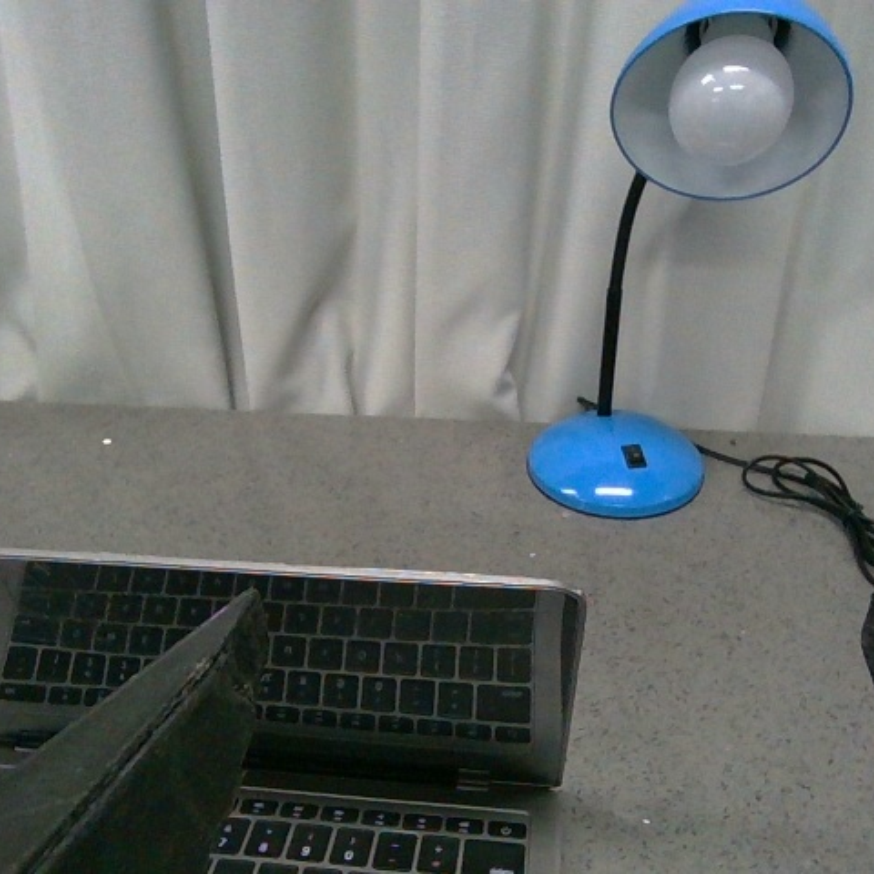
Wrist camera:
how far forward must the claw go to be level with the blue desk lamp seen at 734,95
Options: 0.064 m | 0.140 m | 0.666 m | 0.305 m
0.305 m

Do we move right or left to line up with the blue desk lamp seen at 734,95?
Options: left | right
right

